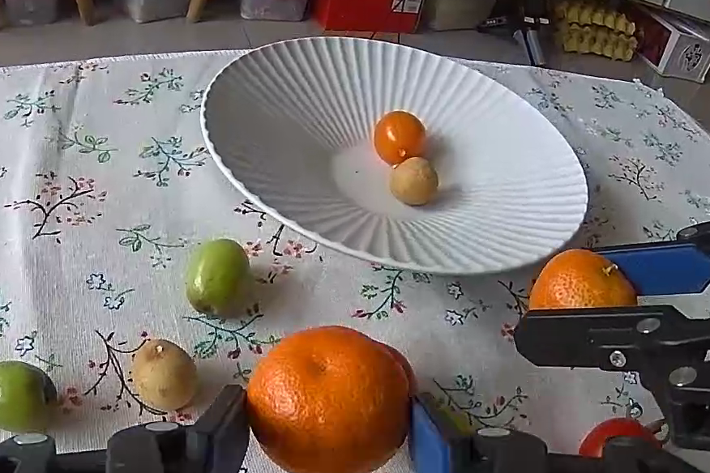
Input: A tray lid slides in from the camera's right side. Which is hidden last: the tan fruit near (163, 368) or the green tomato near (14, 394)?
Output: the green tomato
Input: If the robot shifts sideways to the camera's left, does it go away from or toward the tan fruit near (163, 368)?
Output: toward
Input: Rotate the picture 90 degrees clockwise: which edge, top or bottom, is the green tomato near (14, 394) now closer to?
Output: top
